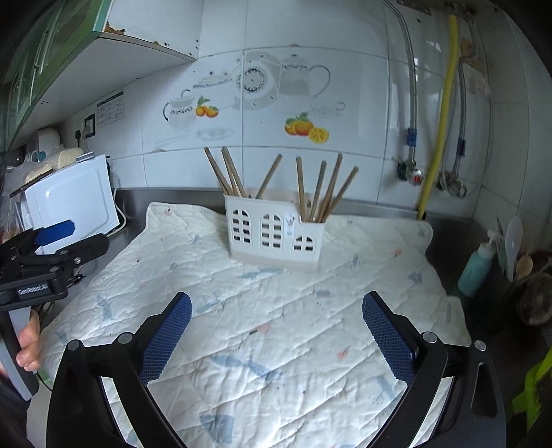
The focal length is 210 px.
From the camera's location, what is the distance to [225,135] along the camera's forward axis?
0.458 m

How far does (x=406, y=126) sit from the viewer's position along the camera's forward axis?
365 millimetres

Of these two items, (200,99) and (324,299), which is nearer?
(324,299)

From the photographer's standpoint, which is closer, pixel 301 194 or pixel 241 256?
pixel 301 194

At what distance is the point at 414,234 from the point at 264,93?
48.2cm

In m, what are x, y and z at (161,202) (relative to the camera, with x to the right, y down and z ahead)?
(-0.325, -0.091, 0.541)

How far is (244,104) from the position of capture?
415 mm

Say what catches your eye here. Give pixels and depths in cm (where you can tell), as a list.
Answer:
- teal bottle (478, 267)
- white appliance (69, 203)
- white plastic utensil holder (274, 234): 39.3 cm
- quilted cream mat (259, 310): 32.4 cm

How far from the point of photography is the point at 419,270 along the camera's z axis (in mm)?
407

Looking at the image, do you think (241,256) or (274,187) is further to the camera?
(274,187)

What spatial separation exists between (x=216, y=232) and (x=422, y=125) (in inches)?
22.59

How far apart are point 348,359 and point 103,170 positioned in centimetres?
74.0

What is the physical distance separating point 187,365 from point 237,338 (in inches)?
3.32

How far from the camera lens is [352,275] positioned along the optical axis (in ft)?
1.322

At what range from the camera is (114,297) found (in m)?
0.310

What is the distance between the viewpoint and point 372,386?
19.8 centimetres

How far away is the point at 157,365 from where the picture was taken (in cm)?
6.5

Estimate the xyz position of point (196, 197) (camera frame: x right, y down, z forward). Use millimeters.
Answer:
(-207, -97, 525)
